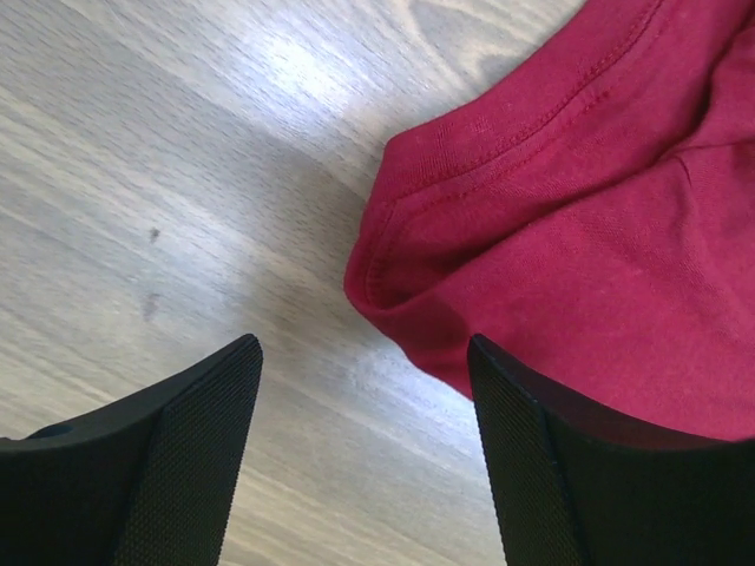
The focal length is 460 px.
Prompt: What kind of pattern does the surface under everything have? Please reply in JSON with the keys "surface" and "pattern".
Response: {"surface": "greyish-beige tabletop or floor", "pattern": "wood grain"}

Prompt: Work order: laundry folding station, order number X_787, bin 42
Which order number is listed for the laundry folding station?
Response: Order number X_787

Prompt: What's the remaining forward stroke to the shirt at [566, 236]?
Response: Approx. 1.2 inches.

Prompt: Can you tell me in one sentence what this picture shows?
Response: A piece of red fabric with stitched edges lies on a wood-grain surface, with two dark gripper fingers reaching in from the bottom.

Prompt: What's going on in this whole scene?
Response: A dark two-fingered gripper is held open above a pale wood-grain surface. A crumpled red cloth item, with visible stitching along its edge, fills much of the right side, and one finger overlaps part of it. Light reflects off the surface near the top.

